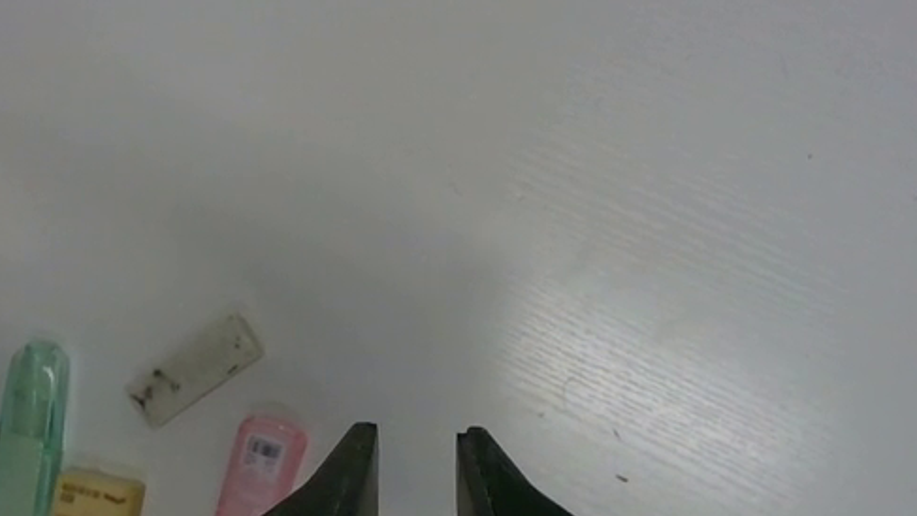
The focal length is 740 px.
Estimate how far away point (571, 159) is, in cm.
29.1
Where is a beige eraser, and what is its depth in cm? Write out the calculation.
Position in the image: (100, 503)
Opposite edges: (57, 494), (139, 513)
Size in the image = sqrt((139 - 57)^2 + (513 - 494)^2) = 84 px
Physical size: about 3.4 cm
Distance from the camera = focal length * physical size / size in the image = 740 * 3.4 / 84 = 30.0 cm
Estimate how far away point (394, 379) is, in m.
0.296
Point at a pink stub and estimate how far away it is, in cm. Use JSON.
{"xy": [268, 451], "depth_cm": 29.0}
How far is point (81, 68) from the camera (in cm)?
30.2
